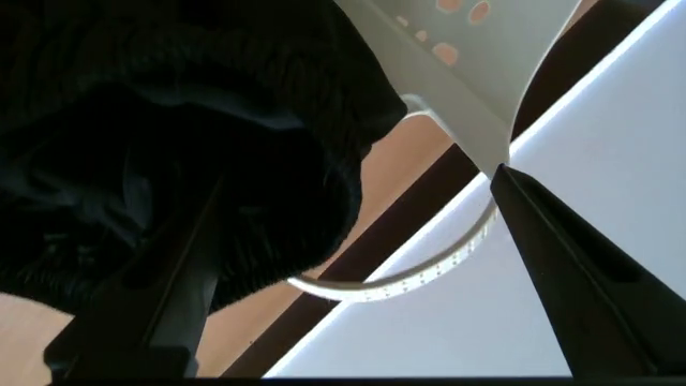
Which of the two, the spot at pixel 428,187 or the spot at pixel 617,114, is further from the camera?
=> The spot at pixel 428,187.
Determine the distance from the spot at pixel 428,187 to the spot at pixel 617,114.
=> Around 31.5 centimetres.
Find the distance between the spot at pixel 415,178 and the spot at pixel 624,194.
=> Around 32.6 centimetres.
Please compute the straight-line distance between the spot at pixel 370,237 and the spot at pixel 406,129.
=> Around 24.9 centimetres.
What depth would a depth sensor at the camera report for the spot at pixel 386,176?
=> Around 66.7 centimetres.
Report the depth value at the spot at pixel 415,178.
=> Around 68.9 centimetres.
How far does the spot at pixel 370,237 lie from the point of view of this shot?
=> Around 74.2 centimetres.
